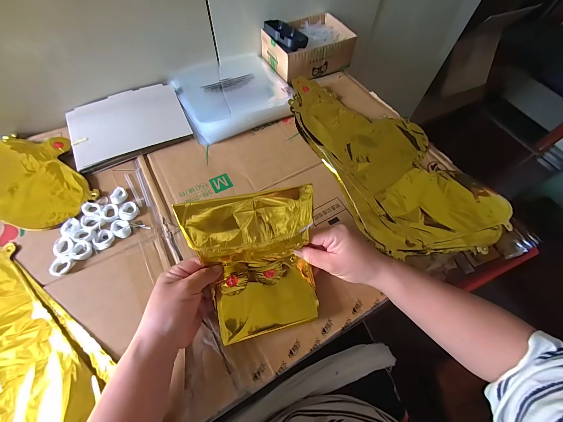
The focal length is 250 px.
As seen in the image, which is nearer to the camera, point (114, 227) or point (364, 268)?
point (364, 268)

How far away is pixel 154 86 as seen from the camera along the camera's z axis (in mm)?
552

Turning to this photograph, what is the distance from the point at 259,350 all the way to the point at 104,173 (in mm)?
399

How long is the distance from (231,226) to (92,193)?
29.5 centimetres

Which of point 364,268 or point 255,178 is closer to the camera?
point 364,268

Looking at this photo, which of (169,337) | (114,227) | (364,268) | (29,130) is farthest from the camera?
(29,130)

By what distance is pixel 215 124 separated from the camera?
1.551 ft

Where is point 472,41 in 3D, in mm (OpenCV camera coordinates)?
(929, -826, 1197)

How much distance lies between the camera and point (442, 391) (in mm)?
617

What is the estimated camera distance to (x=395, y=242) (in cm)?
39.0

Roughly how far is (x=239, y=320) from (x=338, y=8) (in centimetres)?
79.5

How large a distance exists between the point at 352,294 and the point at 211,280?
0.656 ft

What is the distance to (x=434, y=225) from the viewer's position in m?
0.412

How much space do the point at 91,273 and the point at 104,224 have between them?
7.6 cm

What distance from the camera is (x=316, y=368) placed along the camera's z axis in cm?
46.5

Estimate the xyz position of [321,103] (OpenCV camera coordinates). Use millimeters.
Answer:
(84, -227, 521)

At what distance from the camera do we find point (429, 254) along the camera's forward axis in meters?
0.389

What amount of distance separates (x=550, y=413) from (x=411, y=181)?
32.8 centimetres

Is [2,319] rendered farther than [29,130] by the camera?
No

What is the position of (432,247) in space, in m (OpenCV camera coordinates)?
(0.238, 0.058, 0.390)

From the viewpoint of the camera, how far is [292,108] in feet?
1.638

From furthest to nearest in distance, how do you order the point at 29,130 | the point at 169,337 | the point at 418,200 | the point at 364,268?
the point at 29,130
the point at 418,200
the point at 364,268
the point at 169,337

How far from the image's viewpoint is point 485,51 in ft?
3.987
